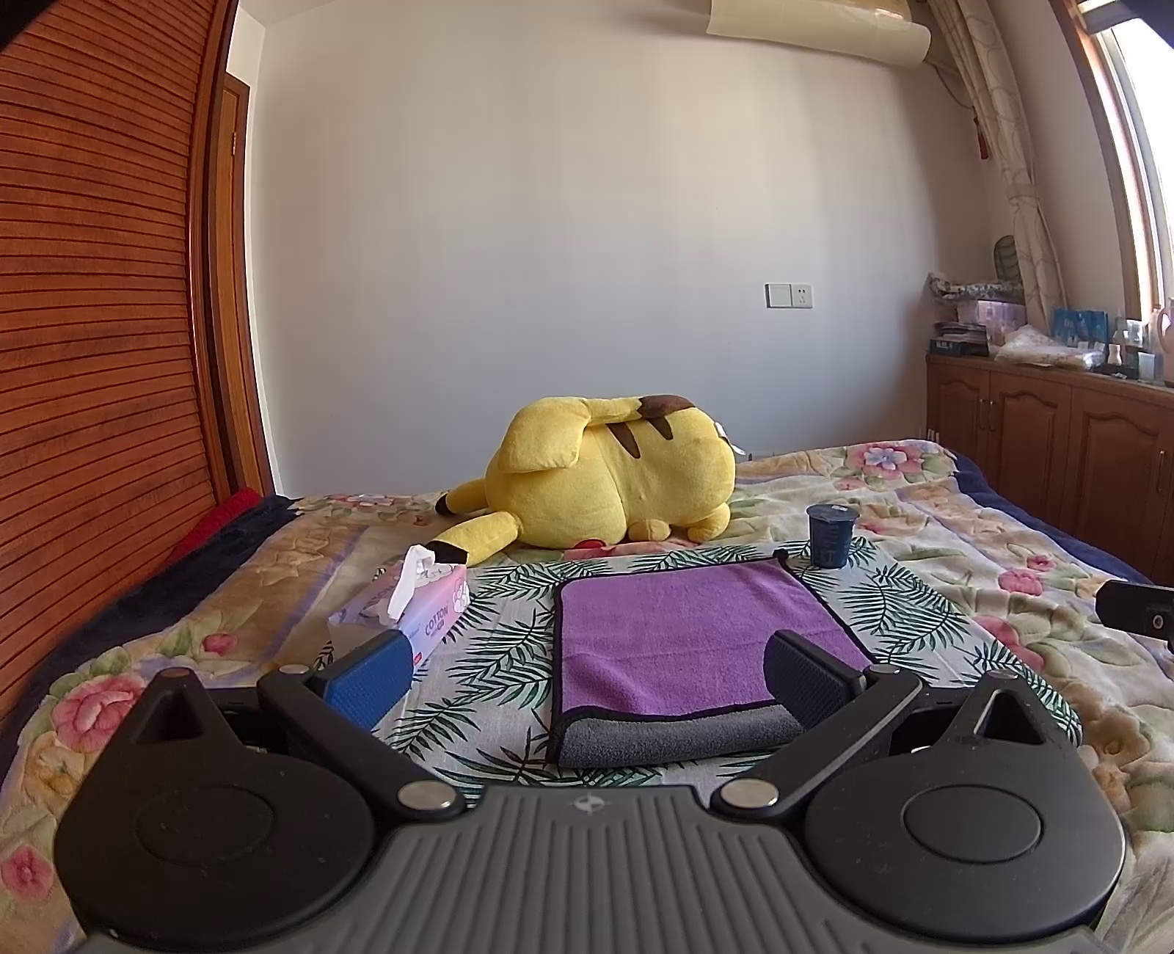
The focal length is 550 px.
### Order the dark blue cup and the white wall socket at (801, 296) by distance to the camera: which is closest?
The dark blue cup.

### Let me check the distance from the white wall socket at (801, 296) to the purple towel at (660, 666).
164.3 cm.

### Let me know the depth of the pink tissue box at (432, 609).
50.7 cm.

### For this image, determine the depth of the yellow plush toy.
77.5 cm.

